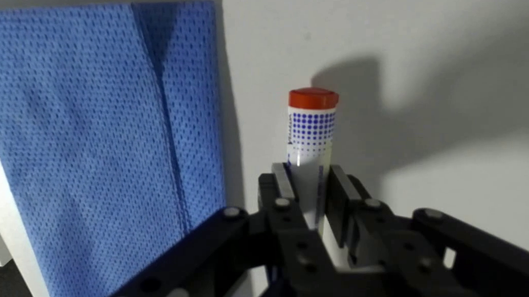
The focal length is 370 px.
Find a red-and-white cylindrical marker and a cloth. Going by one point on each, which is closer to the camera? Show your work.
Red-and-white cylindrical marker: at (312, 100), depth: about 15.1 cm
Cloth: at (93, 74), depth: about 17.3 cm
Depths: 15.1 < 17.3
Closer to the camera: red-and-white cylindrical marker
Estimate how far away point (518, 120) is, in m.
0.163
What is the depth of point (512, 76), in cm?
15.6
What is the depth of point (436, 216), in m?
0.122
